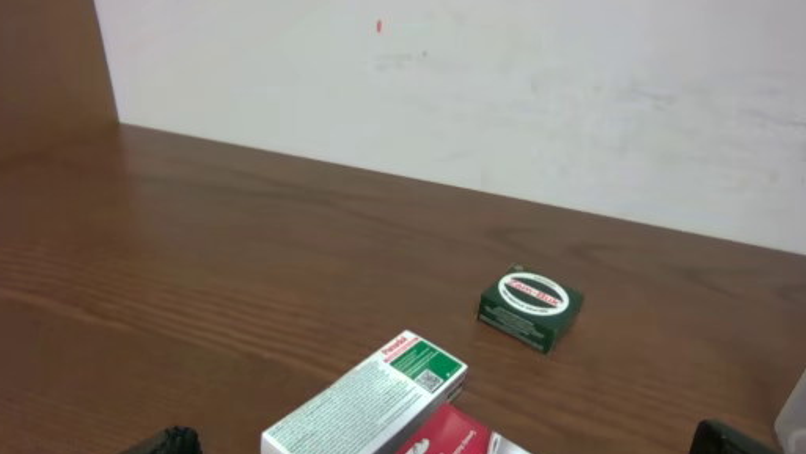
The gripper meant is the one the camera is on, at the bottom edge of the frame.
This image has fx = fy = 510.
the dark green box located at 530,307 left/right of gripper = right
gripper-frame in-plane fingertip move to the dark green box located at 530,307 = 0.072 metres to the right, 0.121 metres down
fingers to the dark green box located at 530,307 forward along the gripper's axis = 0.262 metres
